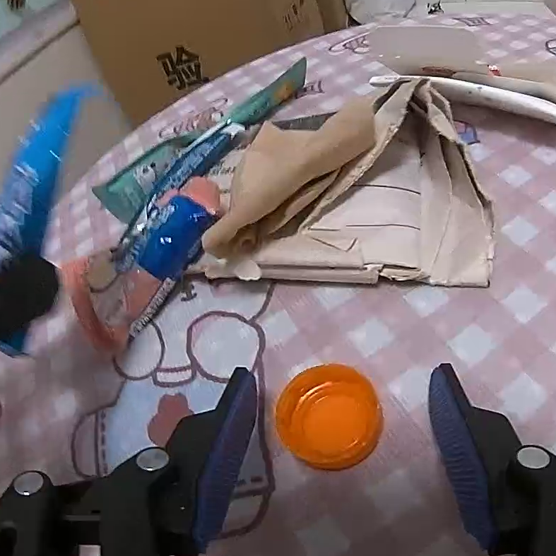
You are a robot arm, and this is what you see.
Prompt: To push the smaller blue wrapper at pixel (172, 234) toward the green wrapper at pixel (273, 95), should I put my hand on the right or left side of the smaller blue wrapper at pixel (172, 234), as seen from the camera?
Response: left

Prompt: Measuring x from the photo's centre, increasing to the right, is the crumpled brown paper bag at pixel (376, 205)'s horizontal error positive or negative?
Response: positive

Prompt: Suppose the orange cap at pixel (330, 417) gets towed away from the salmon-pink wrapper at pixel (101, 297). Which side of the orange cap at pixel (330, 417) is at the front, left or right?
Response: right

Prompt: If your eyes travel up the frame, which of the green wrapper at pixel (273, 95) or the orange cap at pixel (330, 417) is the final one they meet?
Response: the green wrapper

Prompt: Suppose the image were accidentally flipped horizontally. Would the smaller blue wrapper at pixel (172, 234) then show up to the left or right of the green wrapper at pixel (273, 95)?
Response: right

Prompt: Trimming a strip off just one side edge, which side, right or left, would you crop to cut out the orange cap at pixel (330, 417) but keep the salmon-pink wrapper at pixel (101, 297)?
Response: right

